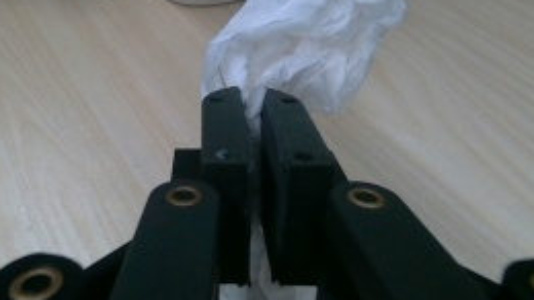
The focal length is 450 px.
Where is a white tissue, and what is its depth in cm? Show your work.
Location: (294, 44)
Opposite edges: (247, 2), (364, 75)
Apparent span = sqrt((364 - 247)**2 + (75 - 2)**2) = 138 px
Actual span ~ 4.0 cm
Distance from the camera = focal length * actual span / apparent span = 450 * 4.0 / 138 = 13.0 cm
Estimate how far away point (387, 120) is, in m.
0.234
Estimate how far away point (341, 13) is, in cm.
12.3
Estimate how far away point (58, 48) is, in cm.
28.8
